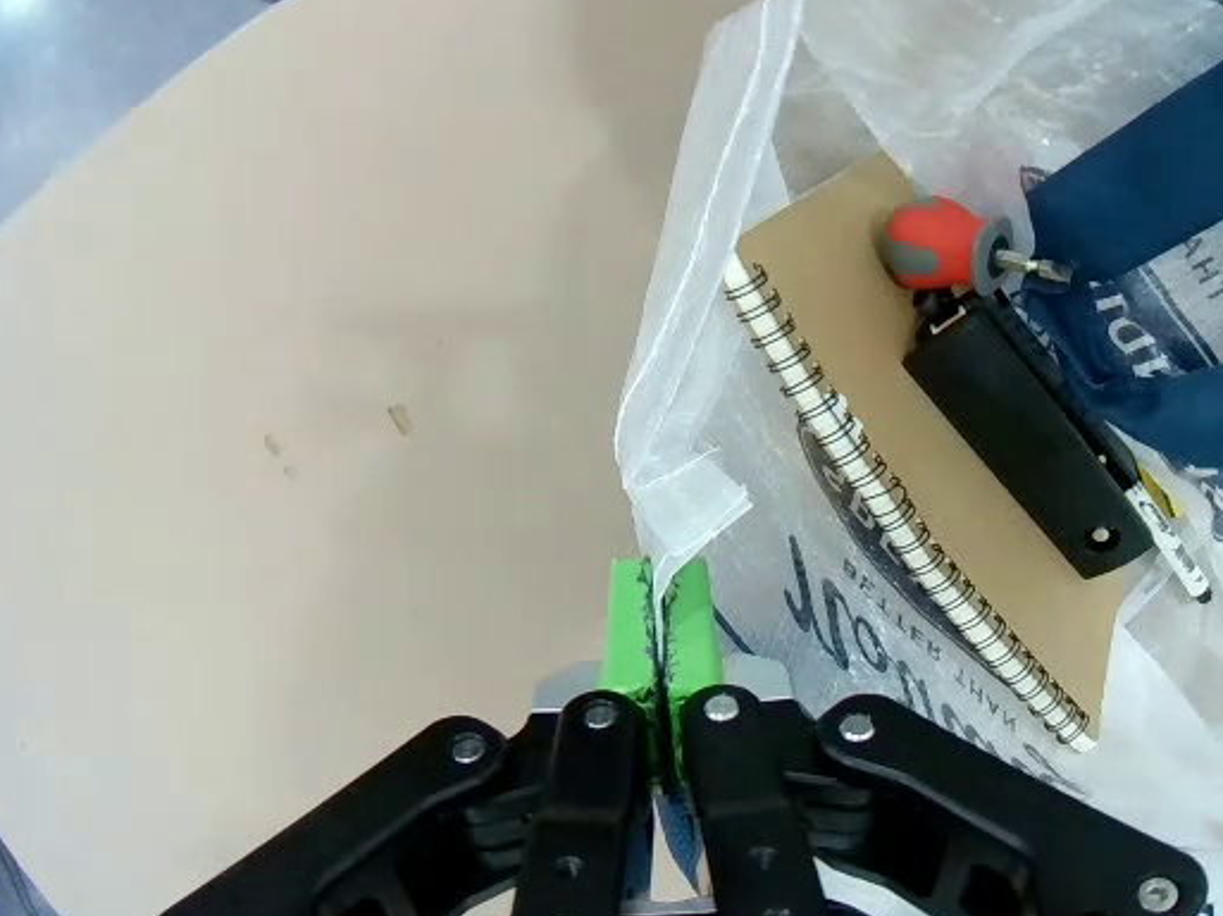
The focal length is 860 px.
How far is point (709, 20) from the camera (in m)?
0.341
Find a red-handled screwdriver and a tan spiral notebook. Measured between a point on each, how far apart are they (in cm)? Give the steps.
Red-handled screwdriver: at (938, 244), depth ≈ 26.1 cm
Tan spiral notebook: at (811, 292), depth ≈ 24.5 cm
Gap across the image ≈ 4.6 cm
Depth gap = 26.1 - 24.5 = 1.6 cm
Distance = √(gap across the image² + depth gap²) = √(4.6² + 1.6²) = 4.9 cm
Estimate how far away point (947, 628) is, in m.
0.246
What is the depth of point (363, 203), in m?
0.335
